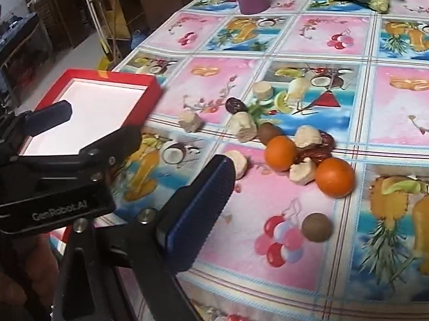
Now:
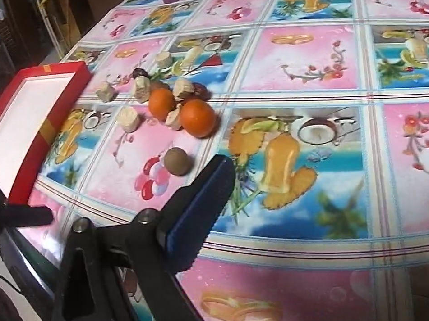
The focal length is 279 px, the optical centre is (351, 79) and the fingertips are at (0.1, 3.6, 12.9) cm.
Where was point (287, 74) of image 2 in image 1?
[416, 126]
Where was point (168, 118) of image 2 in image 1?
[293, 172]
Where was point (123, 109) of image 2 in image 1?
[225, 151]
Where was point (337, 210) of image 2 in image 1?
out of view
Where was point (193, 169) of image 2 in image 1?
[333, 234]
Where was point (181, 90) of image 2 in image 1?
[309, 141]
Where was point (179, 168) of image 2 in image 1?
[321, 235]
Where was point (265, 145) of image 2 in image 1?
[411, 208]
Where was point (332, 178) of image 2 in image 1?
out of view
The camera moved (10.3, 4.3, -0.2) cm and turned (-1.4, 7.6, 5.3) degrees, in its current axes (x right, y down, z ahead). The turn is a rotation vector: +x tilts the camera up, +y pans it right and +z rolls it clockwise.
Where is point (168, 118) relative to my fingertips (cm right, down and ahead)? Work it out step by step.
In image 1: (293, 172)
Lens distortion: too large to triangulate
Estimated depth ≈ 22.3 cm
Right of the camera ≈ -17.5 cm
Down from the camera ≈ 3.7 cm
Offset = (right, down, depth) - fingertips = (-17.5, 3.7, 22.3) - (0.1, 3.6, 12.9) = (-17.6, 0.1, 9.4) cm
If I closed now, would that point be between the fingertips? no
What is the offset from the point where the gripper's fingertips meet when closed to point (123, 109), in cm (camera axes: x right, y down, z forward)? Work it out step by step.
In image 1: (225, 151)
Lens distortion: too large to triangulate
Estimated depth ≈ 22.3 cm
Right of the camera ≈ -24.4 cm
Down from the camera ≈ 3.2 cm
Offset = (right, down, depth) - fingertips = (-24.4, 3.2, 22.3) - (0.1, 3.6, 12.9) = (-24.5, -0.4, 9.4) cm
If I closed now, would that point be between the fingertips? no
